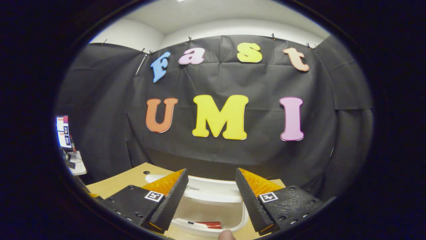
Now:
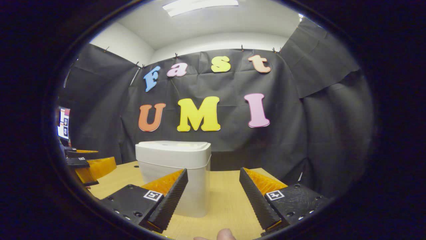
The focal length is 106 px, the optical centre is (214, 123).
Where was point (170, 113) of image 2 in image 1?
[184, 112]
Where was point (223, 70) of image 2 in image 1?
[252, 60]
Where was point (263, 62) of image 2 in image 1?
[301, 57]
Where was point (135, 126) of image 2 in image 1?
[142, 125]
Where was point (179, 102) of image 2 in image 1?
[195, 99]
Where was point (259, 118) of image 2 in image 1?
[293, 130]
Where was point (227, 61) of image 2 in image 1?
[258, 50]
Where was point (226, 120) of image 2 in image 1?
[254, 128]
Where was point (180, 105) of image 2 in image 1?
[197, 103]
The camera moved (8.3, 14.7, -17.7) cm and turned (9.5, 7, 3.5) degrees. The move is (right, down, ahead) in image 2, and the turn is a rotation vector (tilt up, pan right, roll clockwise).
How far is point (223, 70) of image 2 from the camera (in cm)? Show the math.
Match in image 1: (252, 60)
Lens distortion: too large to triangulate
Depth ≈ 85.9 cm
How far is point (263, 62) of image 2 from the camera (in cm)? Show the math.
Match in image 1: (301, 57)
Lens distortion: too large to triangulate
Depth ≈ 77.0 cm
